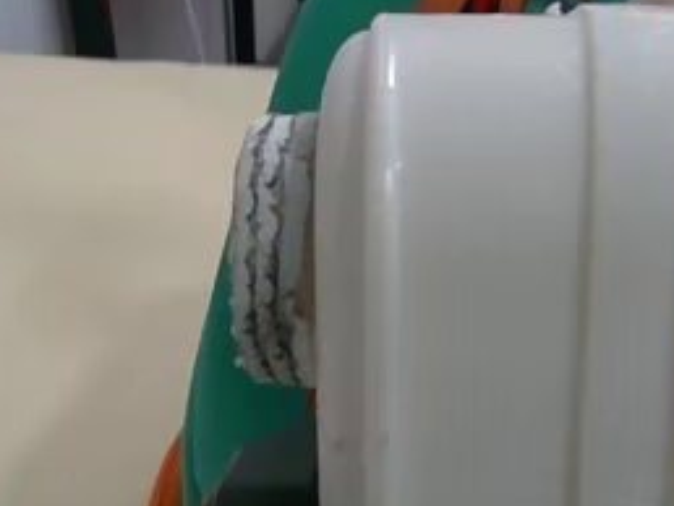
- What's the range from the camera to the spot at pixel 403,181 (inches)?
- I'd say 2.5 inches.
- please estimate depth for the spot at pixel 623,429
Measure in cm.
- The spot at pixel 623,429 sits about 6.1 centimeters away.
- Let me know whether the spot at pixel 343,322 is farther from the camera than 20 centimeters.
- nope
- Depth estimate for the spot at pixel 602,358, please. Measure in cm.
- 6.1 centimeters, roughly.
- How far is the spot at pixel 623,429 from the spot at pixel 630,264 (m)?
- Approximately 0.010 meters.
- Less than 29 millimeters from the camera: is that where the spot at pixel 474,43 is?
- nope
